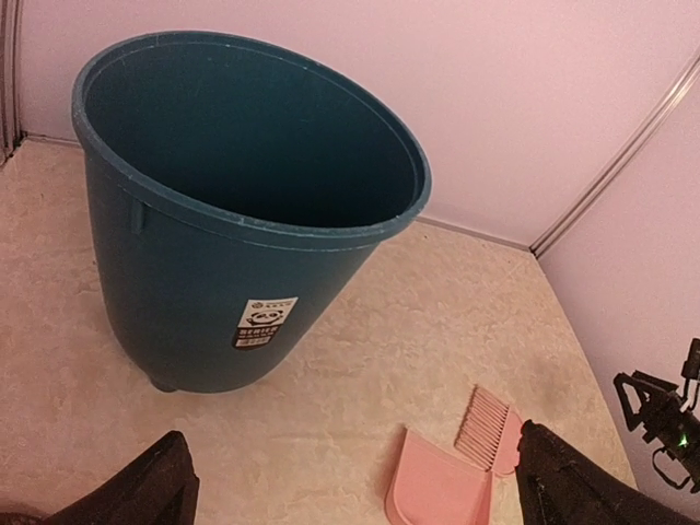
how much behind the spot at pixel 196,334 is the spot at pixel 487,360
In millimeters, please.

about 346 mm

Find the real distance, not the image one, between the spot at pixel 487,360 and the spot at pixel 638,183. In millimeters, please.

about 585 mm

Of the spot at pixel 638,183 and the spot at pixel 327,370, which has the smaller depth?

the spot at pixel 327,370

Depth difference? the spot at pixel 632,86 vs. the spot at pixel 126,251. In millimeters, please.

about 416 mm

